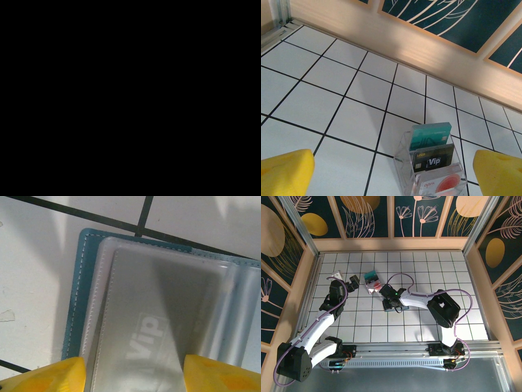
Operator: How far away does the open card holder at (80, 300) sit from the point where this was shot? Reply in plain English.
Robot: The camera is 0.102 metres from the open card holder at (80, 300).
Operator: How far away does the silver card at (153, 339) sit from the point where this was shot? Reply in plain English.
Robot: The camera is 0.095 metres from the silver card at (153, 339).
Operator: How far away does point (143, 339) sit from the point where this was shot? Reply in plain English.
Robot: The camera is 0.096 metres from point (143, 339).
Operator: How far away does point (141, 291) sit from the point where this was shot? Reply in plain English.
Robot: The camera is 0.094 metres from point (141, 291).
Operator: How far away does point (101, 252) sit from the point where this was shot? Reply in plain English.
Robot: The camera is 0.098 metres from point (101, 252).
